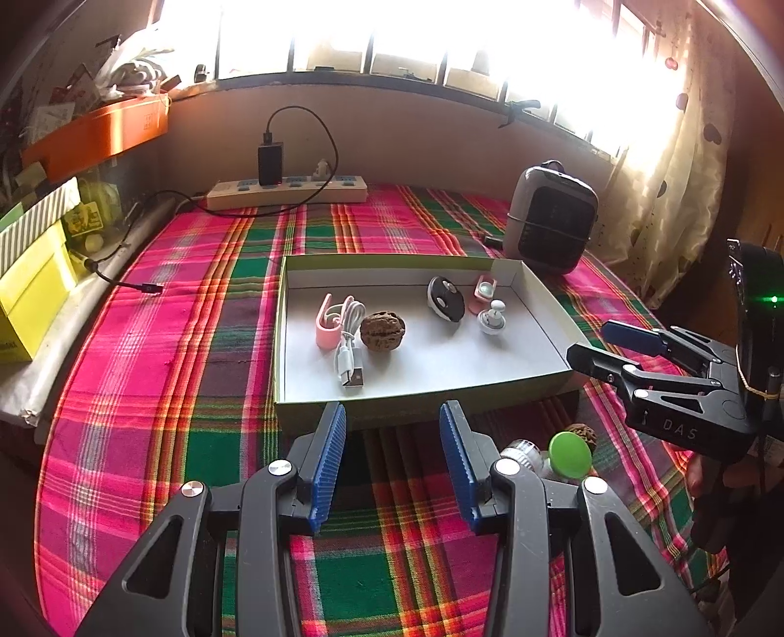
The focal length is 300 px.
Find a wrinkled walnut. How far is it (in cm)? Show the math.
Pixel: (382, 330)
Edge pixels: (359, 331), (404, 331)
Span in the image = 404 - 359 = 45 px
Real span ≈ 3.2 cm
Depth = focal length × real span / span in the image = 300 × 3.2 / 45 = 21.3 cm
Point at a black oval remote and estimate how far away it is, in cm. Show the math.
Pixel: (445, 299)
Edge pixels: (428, 283), (462, 317)
Span in the image = √((462 - 428)² + (317 - 283)²) = 48 px
Real span ≈ 4.2 cm
Depth = focal length × real span / span in the image = 300 × 4.2 / 48 = 26.2 cm
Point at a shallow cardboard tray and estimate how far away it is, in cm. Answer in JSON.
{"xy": [548, 319], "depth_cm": 26.8}
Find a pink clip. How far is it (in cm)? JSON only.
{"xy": [325, 325], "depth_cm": 22.4}
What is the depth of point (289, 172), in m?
0.483
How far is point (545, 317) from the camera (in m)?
0.272
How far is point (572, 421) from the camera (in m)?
0.203
